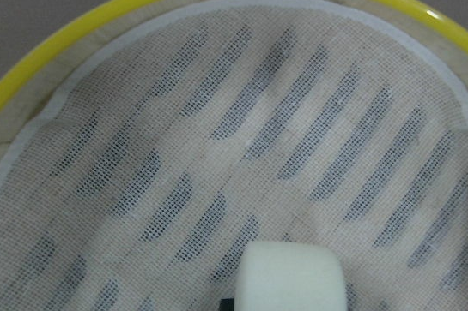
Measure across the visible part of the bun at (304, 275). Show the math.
Real size ≈ 3.1 cm
Opposite edges: (238, 275), (343, 275)
Size in pixels = 343 − 238 = 105 px
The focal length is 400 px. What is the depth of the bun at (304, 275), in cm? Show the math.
Distance from the camera = focal length × real size / size in pixels = 400 × 3.1 / 105 = 11.8 cm
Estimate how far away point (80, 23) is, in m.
0.123
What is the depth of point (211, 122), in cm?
16.1
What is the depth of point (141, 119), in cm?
15.8
